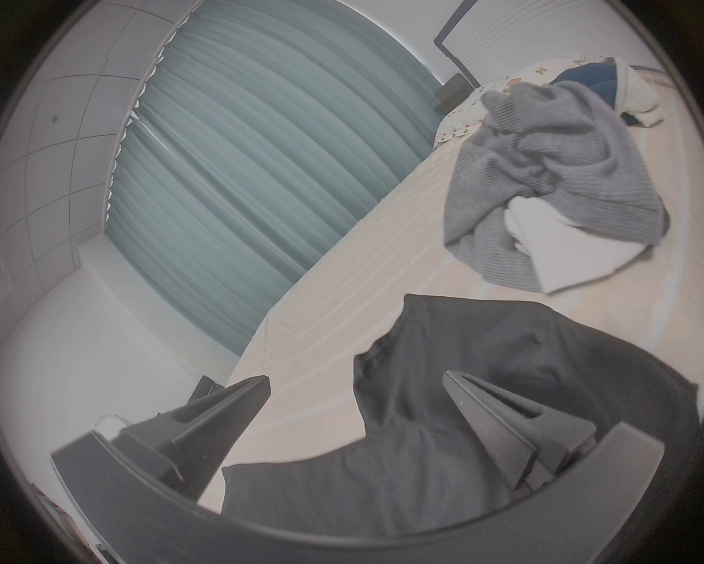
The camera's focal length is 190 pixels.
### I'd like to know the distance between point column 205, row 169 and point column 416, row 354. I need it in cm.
Around 177.7 cm, point to point.

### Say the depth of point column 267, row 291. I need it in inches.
Estimated at 62.9 in.

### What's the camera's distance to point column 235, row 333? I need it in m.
Somewhere near 1.905 m.

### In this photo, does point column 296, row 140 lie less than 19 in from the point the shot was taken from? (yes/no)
No

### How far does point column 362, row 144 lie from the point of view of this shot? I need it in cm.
Depth: 107.7 cm.

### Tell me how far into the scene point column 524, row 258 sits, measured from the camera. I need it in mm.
Its depth is about 126 mm.

